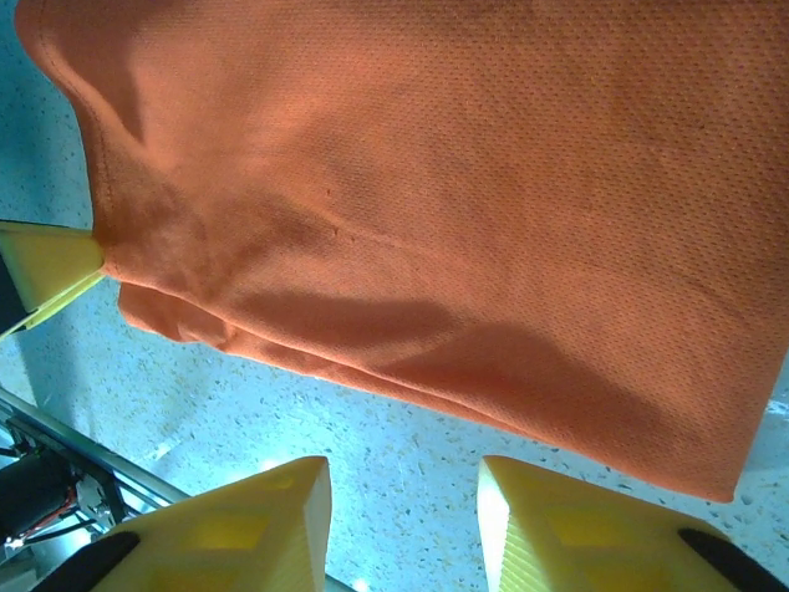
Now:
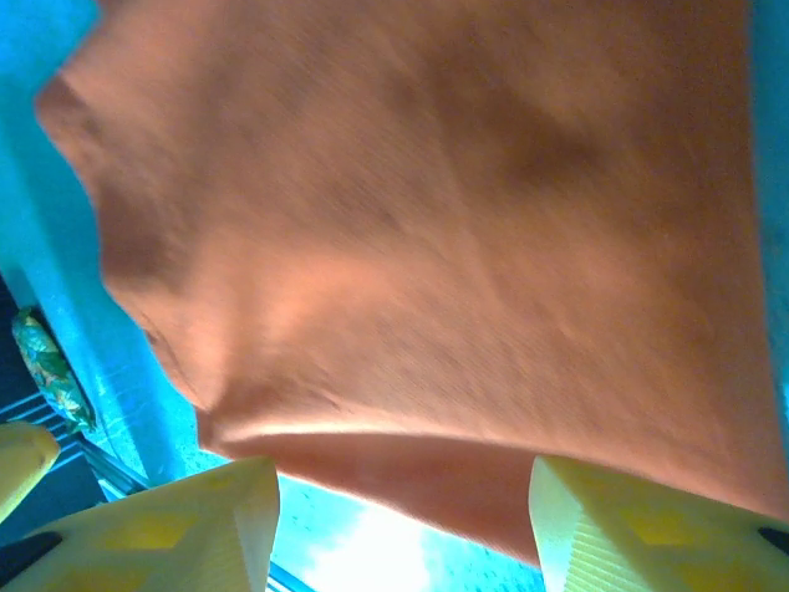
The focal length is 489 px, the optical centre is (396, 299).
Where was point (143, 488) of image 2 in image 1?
[27, 416]
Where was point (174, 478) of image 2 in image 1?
[74, 405]
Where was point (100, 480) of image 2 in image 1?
out of view
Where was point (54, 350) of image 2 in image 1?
out of view
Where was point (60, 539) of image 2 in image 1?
on the gripper
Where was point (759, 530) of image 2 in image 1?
on the gripper
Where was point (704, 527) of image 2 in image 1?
on the gripper
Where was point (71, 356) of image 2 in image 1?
out of view
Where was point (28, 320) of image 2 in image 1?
out of view
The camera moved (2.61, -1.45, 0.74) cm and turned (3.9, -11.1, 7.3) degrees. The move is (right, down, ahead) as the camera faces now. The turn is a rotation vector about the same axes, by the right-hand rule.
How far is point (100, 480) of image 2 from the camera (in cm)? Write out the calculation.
Match in image 1: out of view, so can't triangulate
Estimated depth ≈ 74.3 cm
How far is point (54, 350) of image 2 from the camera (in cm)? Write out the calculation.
Match in image 1: out of view, so can't triangulate
Estimated depth ≈ 54.0 cm
